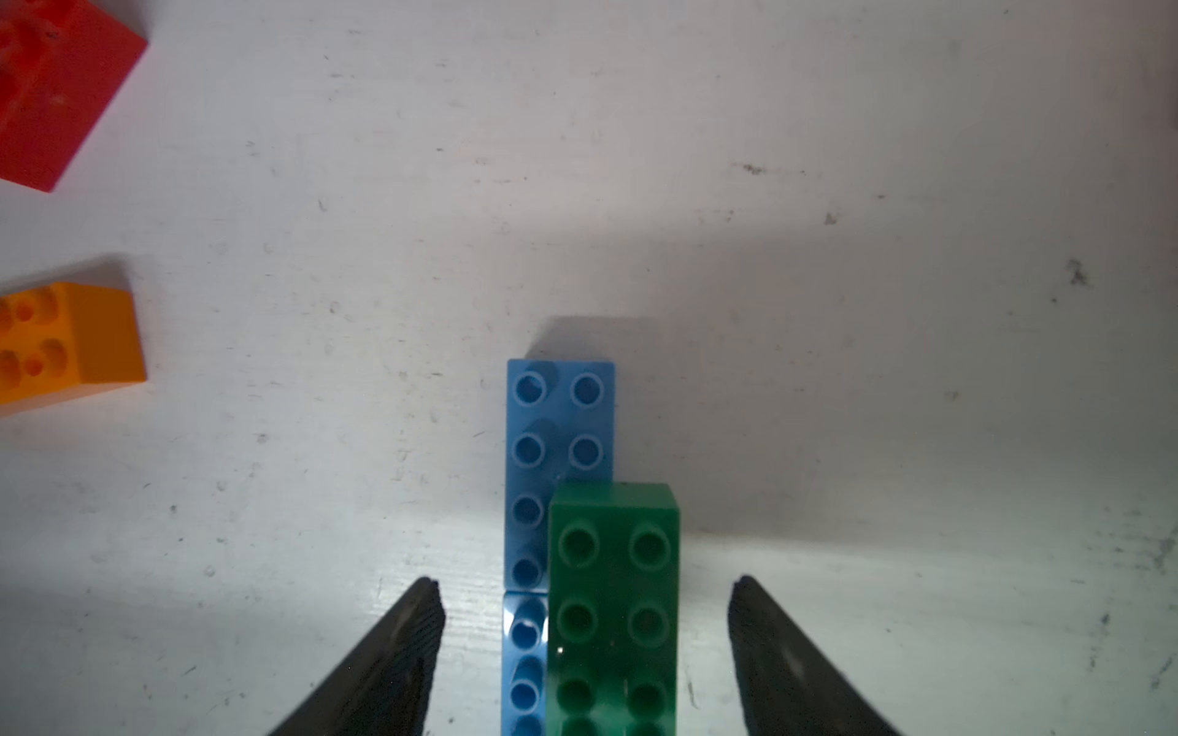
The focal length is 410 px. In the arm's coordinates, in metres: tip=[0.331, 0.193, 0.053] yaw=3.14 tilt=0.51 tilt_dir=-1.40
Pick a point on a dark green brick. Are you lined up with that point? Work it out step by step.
Dark green brick: at (612, 611)
Going straight down, the gripper lands at: (589, 594)
Offset right in the image ~ 0.006 m
Offset up in the image ~ -0.004 m
Image right, in the arm's axes = (cos(yaw), sin(yaw)) = (cos(3.14), sin(3.14)) = (-1.000, 0.002)
Image up, in the arm's axes = (-sin(yaw), cos(yaw)) = (-0.002, -1.000)
Move = offset right * image right + offset up * image up = 0.006 * (-1.000, 0.002) + (-0.004) * (-0.002, -1.000) = (-0.006, 0.004) m
Target = tip + move = (0.331, 0.193) + (-0.006, 0.004) = (0.325, 0.197) m
Length of the move = sqrt((-0.006)**2 + 0.004**2) = 0.007 m
Lined up (within 0.02 m)? 0.007 < 0.02, so yes
